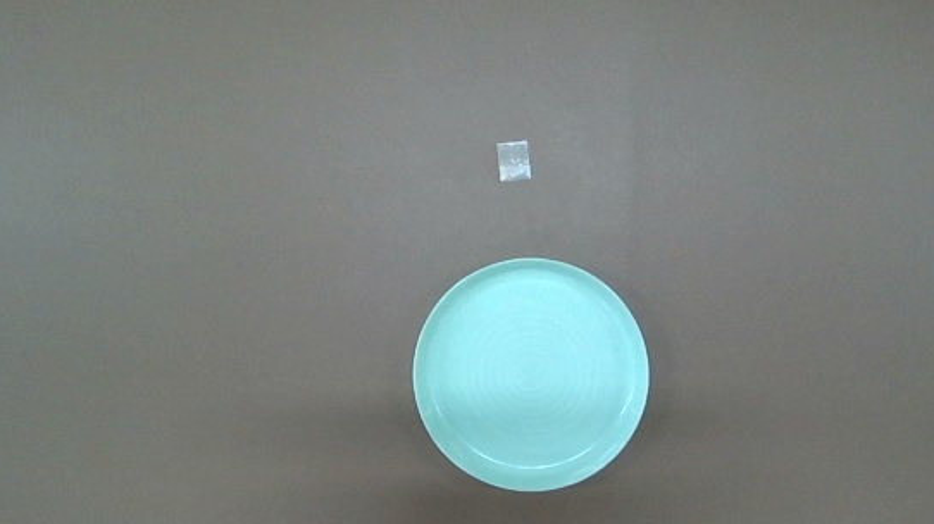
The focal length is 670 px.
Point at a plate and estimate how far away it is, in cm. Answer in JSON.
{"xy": [531, 355], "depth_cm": 53.3}
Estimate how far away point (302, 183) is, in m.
0.53
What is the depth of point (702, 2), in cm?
50.2
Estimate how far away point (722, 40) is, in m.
0.50
